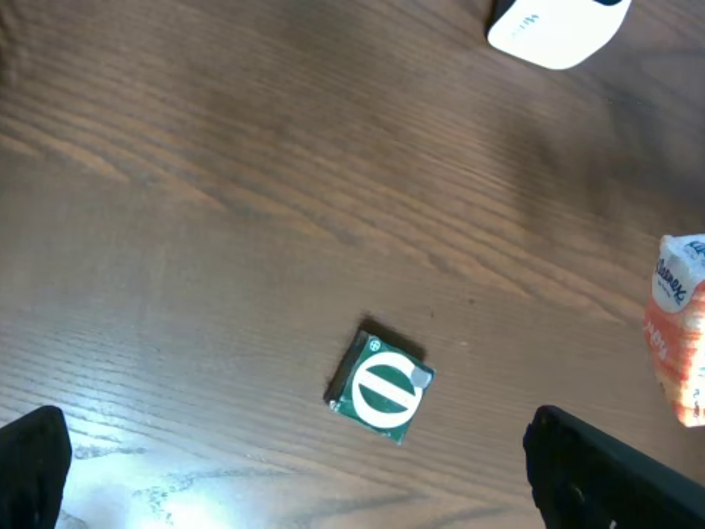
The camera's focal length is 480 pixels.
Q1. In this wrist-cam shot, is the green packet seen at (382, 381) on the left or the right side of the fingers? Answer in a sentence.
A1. That's right.

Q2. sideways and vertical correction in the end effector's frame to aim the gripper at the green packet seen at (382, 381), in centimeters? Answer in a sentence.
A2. Move the gripper 6.6 centimeters to the right and 16.0 centimeters down.

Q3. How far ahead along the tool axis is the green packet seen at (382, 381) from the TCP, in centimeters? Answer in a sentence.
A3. It's 21.0 centimeters.

